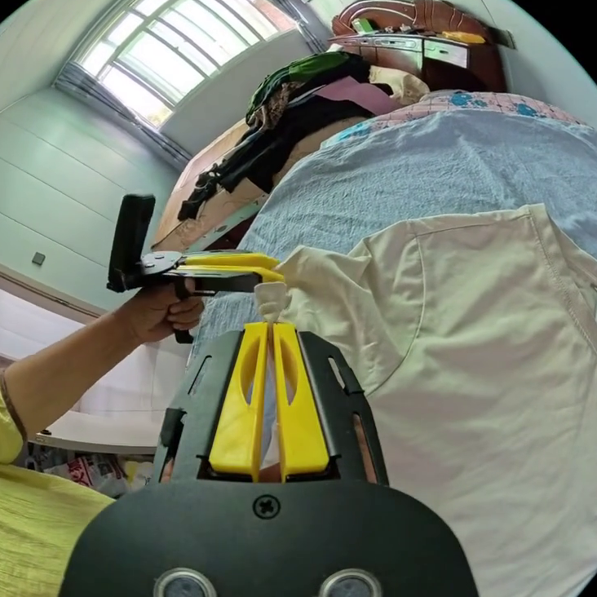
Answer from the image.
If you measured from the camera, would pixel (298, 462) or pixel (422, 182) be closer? Pixel (298, 462) is closer.
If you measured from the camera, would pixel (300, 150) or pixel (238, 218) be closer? Pixel (300, 150) is closer.
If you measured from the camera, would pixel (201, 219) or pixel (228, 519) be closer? Pixel (228, 519) is closer.
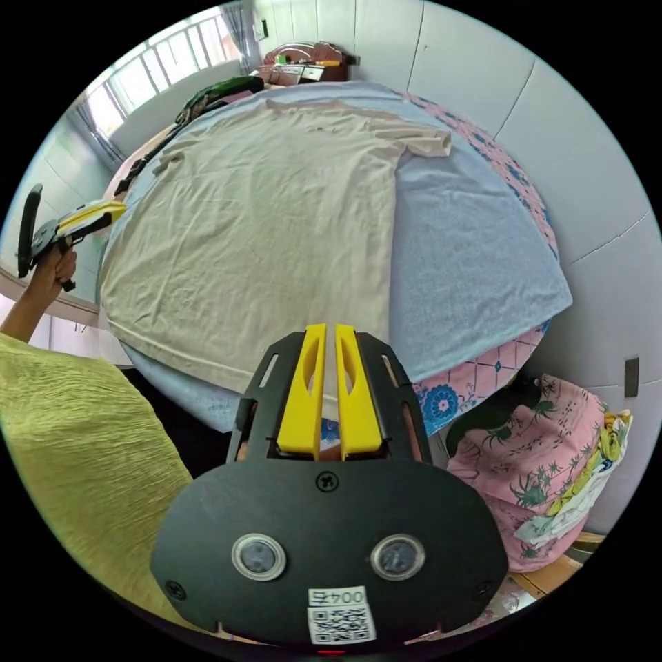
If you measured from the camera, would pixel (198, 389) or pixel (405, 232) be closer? Pixel (198, 389) is closer.
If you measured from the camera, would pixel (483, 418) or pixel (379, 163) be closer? Pixel (379, 163) is closer.
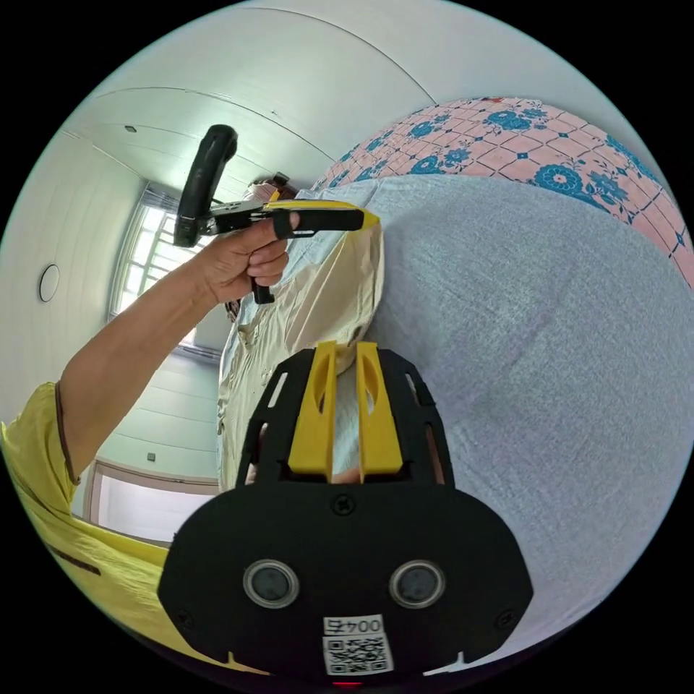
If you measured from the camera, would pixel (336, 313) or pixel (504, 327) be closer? Pixel (504, 327) is closer.
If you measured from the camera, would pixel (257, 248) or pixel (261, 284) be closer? Pixel (257, 248) is closer.
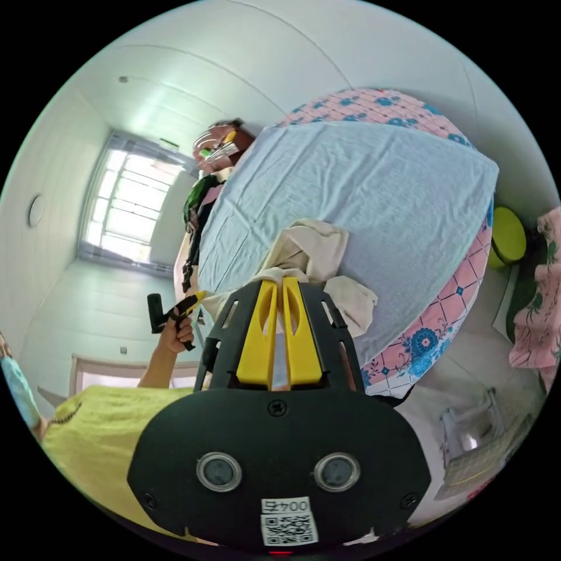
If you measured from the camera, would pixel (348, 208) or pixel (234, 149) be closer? Pixel (348, 208) is closer.
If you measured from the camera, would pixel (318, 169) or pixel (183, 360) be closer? Pixel (318, 169) is closer.
